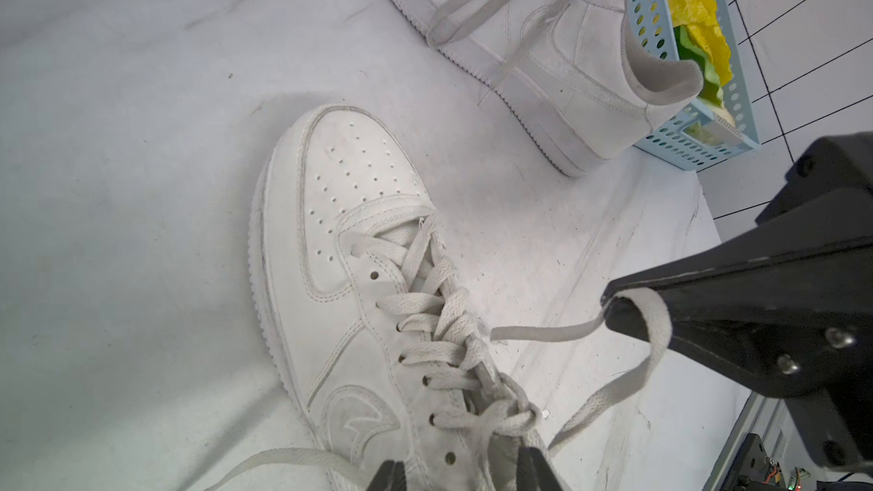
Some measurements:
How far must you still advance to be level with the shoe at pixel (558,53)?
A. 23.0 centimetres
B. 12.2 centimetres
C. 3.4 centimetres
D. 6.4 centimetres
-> A
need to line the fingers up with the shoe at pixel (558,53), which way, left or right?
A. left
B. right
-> B
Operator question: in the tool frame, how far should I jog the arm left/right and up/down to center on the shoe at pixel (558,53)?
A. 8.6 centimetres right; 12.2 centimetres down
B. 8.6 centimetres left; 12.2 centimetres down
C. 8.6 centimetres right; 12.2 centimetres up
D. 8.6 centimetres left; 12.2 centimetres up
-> C
